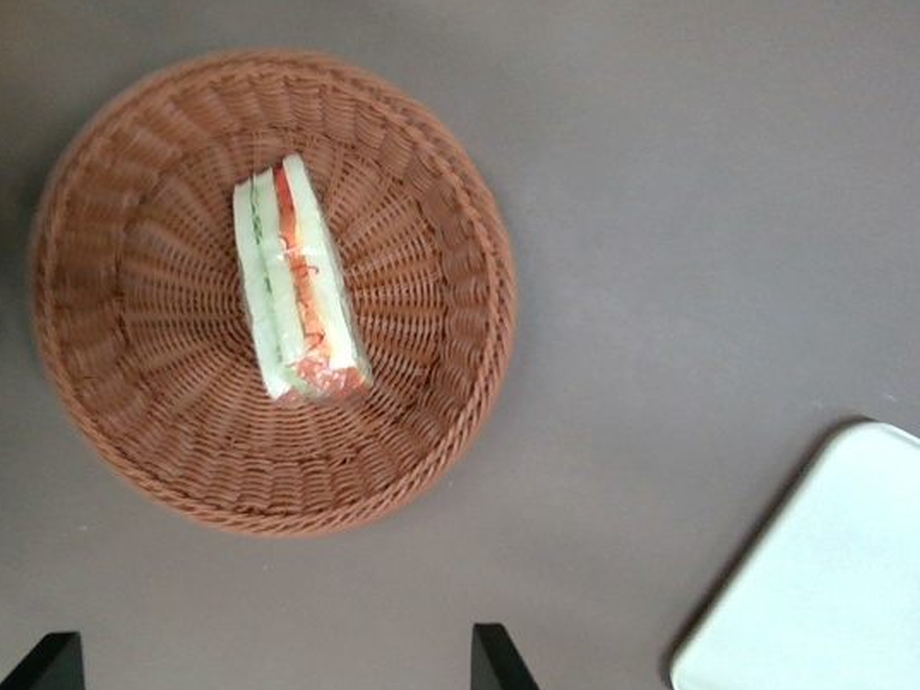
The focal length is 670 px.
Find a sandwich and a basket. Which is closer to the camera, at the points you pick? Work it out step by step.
Sandwich: pixel (298, 286), depth ≈ 35.1 cm
Basket: pixel (149, 379), depth ≈ 45.4 cm
Compare the depths: 35.1 < 45.4
Closer to the camera: sandwich
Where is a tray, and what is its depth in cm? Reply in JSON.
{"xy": [835, 620], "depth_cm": 51.8}
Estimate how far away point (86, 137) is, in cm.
37.3
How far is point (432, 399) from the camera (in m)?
0.444
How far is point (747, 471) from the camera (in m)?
0.485
